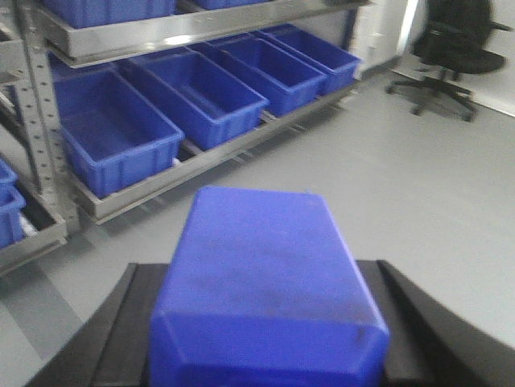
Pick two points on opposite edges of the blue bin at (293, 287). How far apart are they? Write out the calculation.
True size ~ 4.2 cm
Opposite edges: (162, 287), (366, 287)
Apparent size = 366 - 162 = 204 px
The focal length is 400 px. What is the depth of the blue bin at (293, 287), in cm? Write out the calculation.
Distance from the camera = focal length * true size / apparent size = 400 * 4.2 / 204 = 8.2 cm
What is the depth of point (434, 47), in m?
2.63
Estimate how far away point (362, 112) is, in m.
2.68
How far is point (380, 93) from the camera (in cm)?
300.0
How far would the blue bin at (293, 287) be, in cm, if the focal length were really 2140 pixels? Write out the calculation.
Distance from the camera = focal length * true size / apparent size = 2140 * 4.2 / 204 = 44.1 cm
